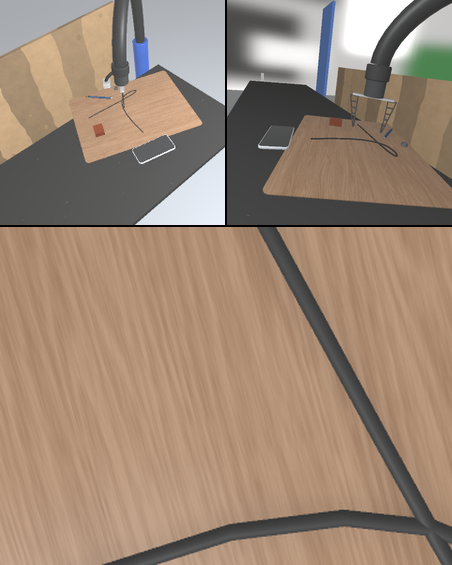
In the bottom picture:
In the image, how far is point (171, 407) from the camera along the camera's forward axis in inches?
5.71

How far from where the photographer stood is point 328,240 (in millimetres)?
135

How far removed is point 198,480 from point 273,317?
0.050 metres

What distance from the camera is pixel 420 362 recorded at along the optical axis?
0.136 meters

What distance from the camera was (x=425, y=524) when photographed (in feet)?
0.446

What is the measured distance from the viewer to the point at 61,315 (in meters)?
0.146

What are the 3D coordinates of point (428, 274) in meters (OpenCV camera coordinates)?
(0.054, -0.033, 0.133)

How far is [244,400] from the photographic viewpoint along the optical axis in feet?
0.468

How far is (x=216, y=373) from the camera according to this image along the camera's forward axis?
14.3 cm

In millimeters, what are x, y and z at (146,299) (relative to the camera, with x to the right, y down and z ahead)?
(-22, -27, 143)

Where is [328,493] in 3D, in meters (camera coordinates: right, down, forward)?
(0.029, 0.027, 0.143)

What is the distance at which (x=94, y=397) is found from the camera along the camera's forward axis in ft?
0.484

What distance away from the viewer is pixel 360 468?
5.55 inches
